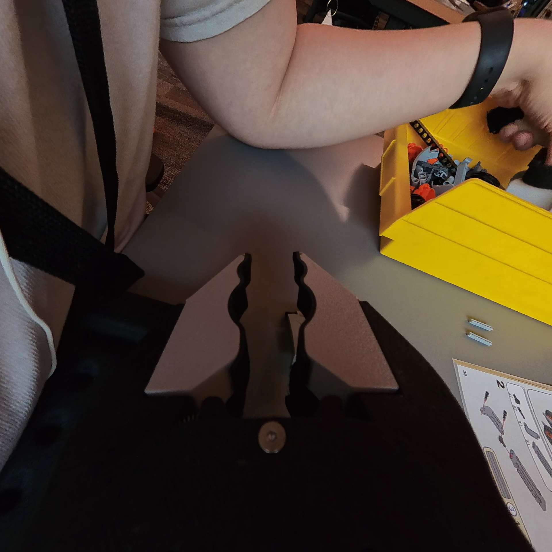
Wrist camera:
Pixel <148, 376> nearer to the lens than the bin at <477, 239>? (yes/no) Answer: yes
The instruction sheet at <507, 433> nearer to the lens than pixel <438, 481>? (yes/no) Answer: no
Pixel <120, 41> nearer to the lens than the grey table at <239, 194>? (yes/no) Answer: yes
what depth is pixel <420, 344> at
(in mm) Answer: 200 millimeters or so.
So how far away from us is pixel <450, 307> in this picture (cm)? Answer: It's about 23.2 centimeters away.
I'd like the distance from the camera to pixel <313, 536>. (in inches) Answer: Depth: 1.5 inches.
